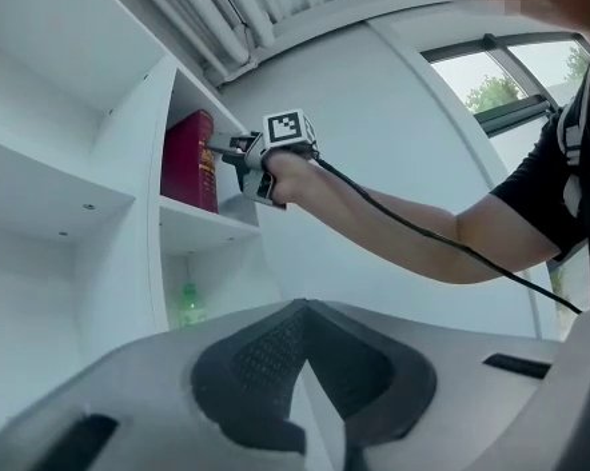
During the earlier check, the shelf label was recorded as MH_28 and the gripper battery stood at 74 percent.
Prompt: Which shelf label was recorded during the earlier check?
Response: The recorded shelf label was MH_28.

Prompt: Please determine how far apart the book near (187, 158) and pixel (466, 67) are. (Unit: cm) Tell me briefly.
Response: Looks like 182.6 cm.

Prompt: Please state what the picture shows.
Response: The picture shows a person reaching with a hand-held gripper towards a dark red book on a white shelving unit.

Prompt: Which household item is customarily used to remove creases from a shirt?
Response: A clothes iron

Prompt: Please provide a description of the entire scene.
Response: A person in a dark short-sleeved top extends an arm towards a white shelving unit, holding a gripper that bears a cube with a black-and-white marker and has a cable attached. A dark red book stands on one shelf, and a green-tinted bottle is visible in the compartment beneath it. Pale walls, overhead pipes and a window with greenery outside form the background.

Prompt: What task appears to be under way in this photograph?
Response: A person appears to be using a hand-held gripper to handle a book on a shelf.

